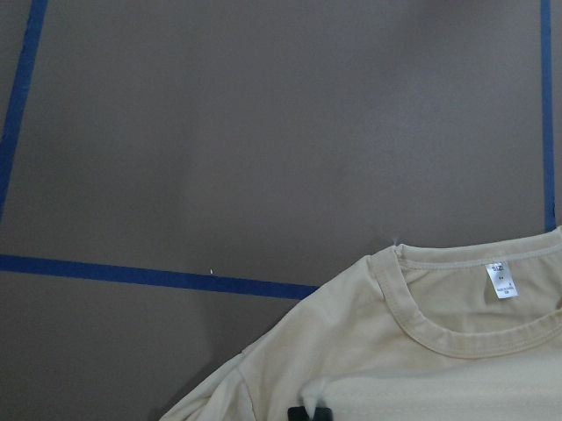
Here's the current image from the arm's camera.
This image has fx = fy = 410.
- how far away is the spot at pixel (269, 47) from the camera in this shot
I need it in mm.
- 303 mm.
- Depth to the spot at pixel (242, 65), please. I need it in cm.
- 29.8 cm.
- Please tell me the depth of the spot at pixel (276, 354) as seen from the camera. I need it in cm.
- 26.7 cm.
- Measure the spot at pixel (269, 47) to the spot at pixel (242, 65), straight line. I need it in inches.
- 1.0 in.
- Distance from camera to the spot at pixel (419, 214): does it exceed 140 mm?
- Yep.
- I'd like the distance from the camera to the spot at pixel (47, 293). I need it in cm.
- 25.5 cm.
